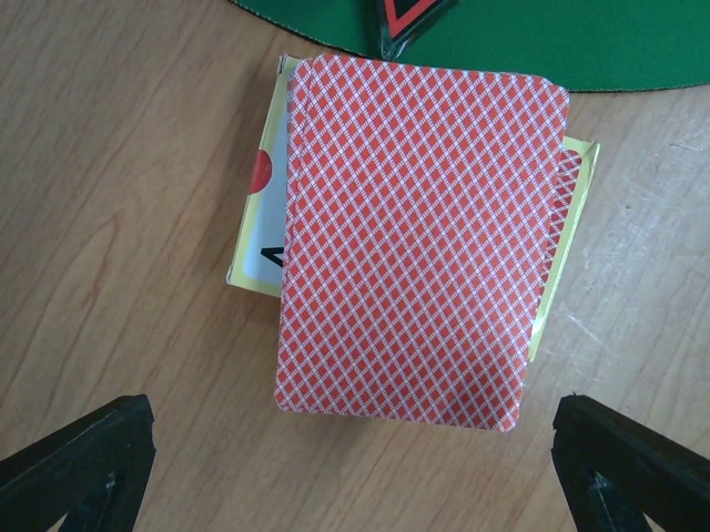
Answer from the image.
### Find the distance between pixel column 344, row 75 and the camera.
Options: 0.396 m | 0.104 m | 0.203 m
0.104 m

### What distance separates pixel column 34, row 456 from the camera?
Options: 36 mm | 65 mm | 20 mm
65 mm

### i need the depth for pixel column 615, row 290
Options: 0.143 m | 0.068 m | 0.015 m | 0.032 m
0.143 m

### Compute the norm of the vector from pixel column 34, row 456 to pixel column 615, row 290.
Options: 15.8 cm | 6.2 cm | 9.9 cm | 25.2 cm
15.8 cm

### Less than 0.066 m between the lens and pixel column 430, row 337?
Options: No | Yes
No

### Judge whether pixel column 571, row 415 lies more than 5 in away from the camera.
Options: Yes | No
No

